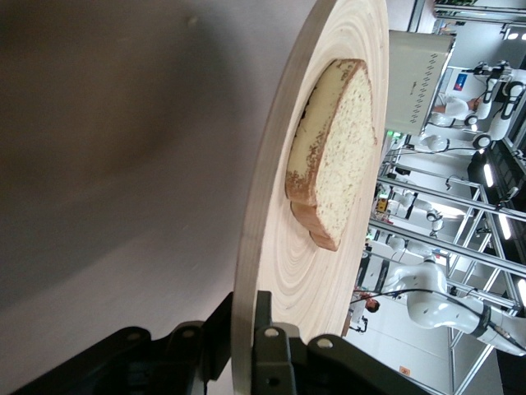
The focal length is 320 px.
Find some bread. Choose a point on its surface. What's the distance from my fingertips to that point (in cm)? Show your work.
Where the fingertips would meet: pixel (245, 321), depth ≈ 16.4 cm
Bread: pixel (341, 157), depth ≈ 17.3 cm
Forward = object depth - fingertip depth = 17.3 - 16.4 = 0.9 cm
Right of the fingertips ≈ 5.2 cm
Down from the fingertips ≈ -8.6 cm
Total distance = √(forward² + right² + down²) = √(0.9² + 5.2² + (-8.6)²) = 10.1 cm
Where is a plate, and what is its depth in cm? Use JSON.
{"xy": [304, 281], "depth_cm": 22.4}
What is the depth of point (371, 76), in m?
0.227
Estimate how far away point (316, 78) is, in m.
0.150
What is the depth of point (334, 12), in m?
0.134
